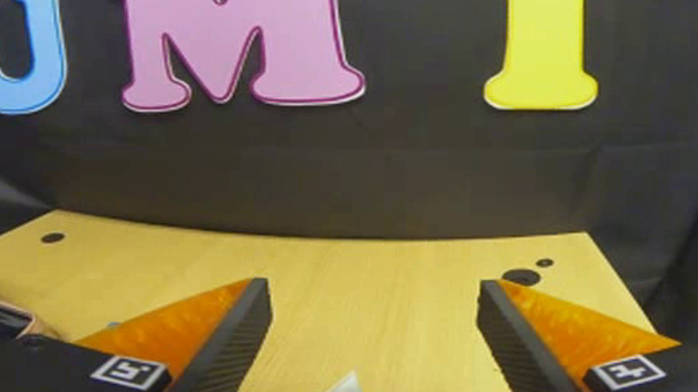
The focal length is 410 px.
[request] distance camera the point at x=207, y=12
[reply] 48.7 cm
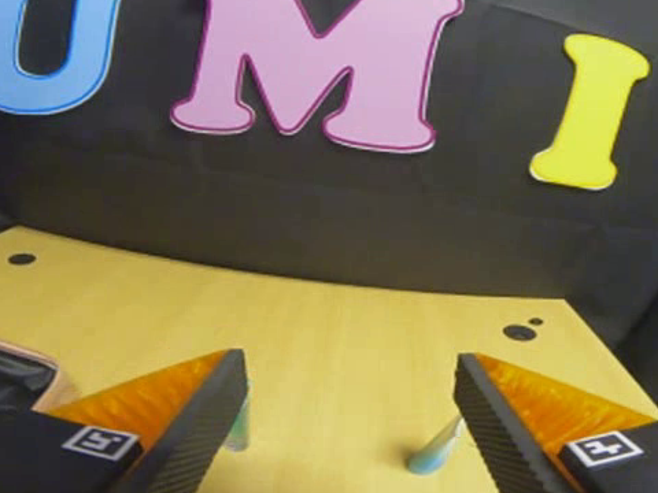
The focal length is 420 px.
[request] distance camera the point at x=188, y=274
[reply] 69.9 cm
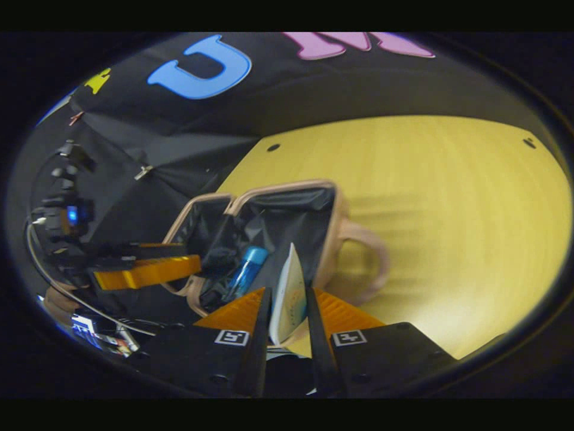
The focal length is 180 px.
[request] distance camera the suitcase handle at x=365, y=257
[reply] 25.3 cm
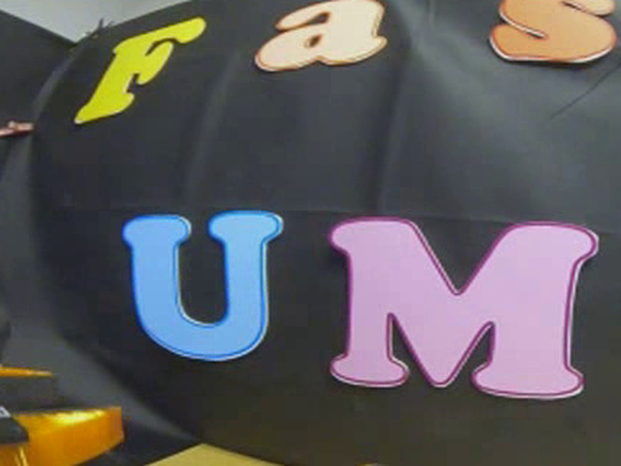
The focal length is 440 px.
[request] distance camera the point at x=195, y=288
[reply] 80.3 cm
